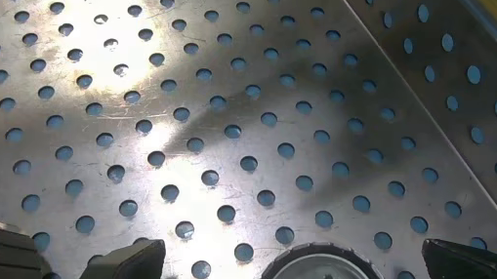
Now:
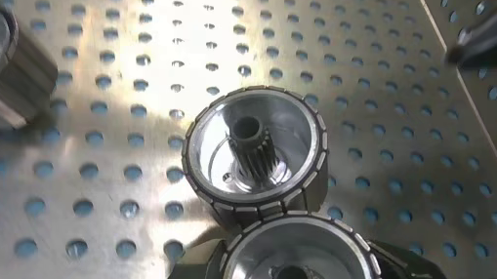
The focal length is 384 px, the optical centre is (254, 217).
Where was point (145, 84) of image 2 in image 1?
out of view
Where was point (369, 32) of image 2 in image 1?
out of view
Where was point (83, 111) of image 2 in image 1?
out of view
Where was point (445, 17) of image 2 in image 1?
out of view
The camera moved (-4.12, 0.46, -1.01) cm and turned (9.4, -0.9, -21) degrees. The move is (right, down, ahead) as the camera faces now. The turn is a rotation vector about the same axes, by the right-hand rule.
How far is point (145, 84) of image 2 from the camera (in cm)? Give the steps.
Same point in image 1: out of view, so can't triangulate
Depth by eye ≈ 15.9 cm
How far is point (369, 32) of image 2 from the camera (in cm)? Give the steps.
Same point in image 1: out of view, so can't triangulate
Depth by eye ≈ 20.9 cm
